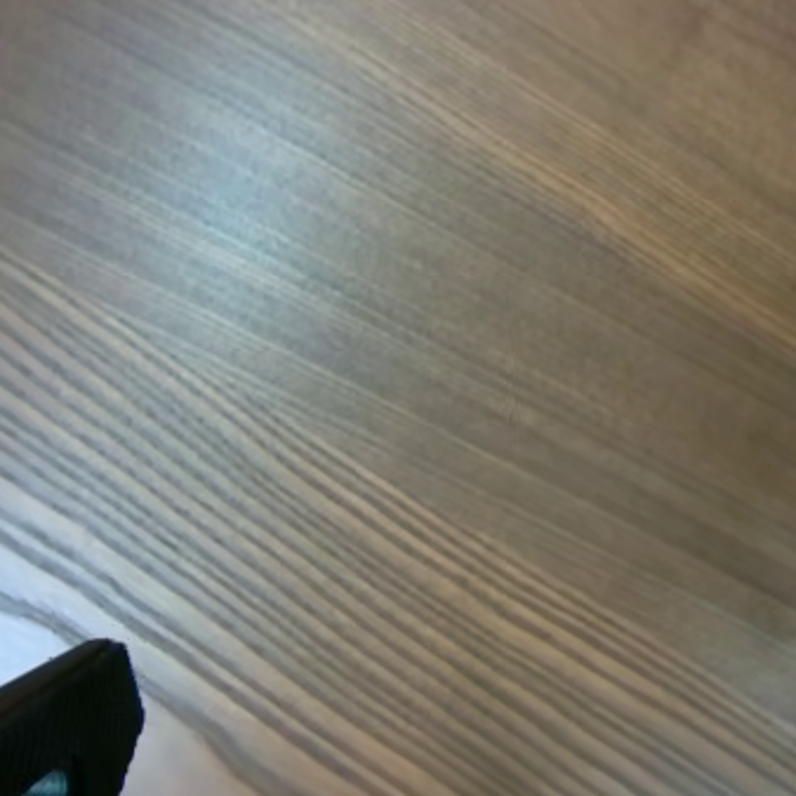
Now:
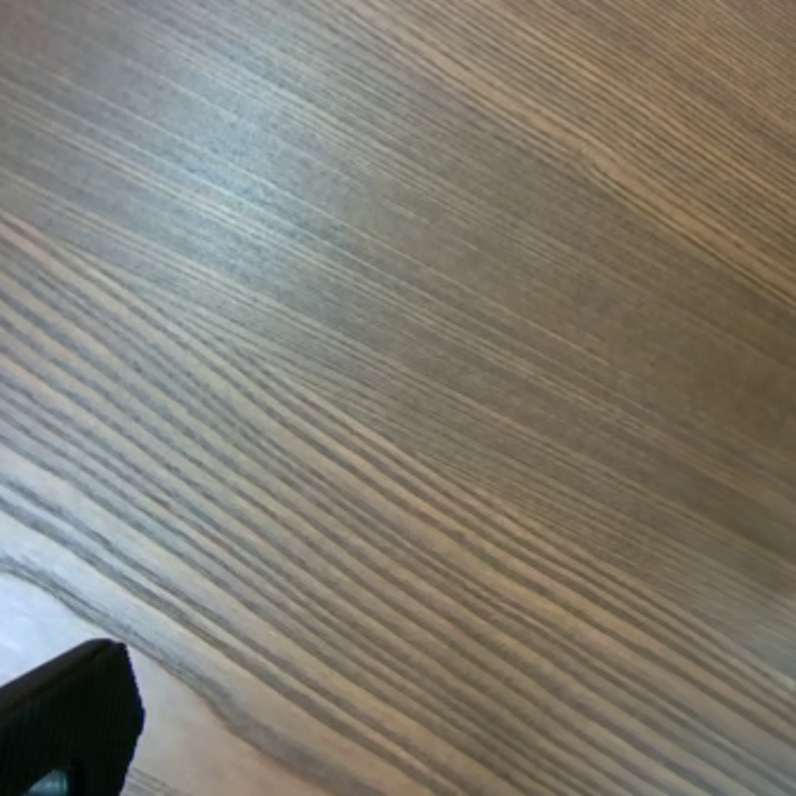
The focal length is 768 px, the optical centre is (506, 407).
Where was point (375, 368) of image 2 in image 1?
[383, 415]
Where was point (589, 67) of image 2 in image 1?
[593, 126]
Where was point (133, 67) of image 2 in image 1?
[154, 125]
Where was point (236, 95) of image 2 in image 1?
[253, 152]
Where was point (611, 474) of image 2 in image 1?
[613, 520]
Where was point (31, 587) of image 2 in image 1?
[43, 630]
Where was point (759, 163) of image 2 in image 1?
[757, 218]
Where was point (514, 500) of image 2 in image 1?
[518, 546]
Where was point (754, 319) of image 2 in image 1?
[754, 368]
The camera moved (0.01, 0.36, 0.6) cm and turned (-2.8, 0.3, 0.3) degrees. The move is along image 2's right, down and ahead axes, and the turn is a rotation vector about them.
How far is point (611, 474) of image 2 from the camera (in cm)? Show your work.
Same point in image 1: (613, 520)
Lens distortion: small
Without the rotation = (613, 520) rotated by (2.8, -0.3, -0.3) degrees = (609, 481)
Parallax in y = 481 - 474 = 7 px, too small to triangulate
Depth ~ 28.7 cm
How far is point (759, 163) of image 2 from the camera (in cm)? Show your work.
Same point in image 1: (757, 218)
Lens distortion: small
Without the rotation = (757, 218) rotated by (2.8, -0.3, -0.3) degrees = (755, 177)
Parallax in y = 177 - 163 = 14 px
Pixels from centre = 177 - 407 = -230 px
Depth = (focal length * move down - pixels from centre * move ahead) / parallax = (768 * 0.36 - (-230) * 0.6) / 14 = (276.48 - (-138)) / 14 = 414.48 / 14 = 29.6 cm
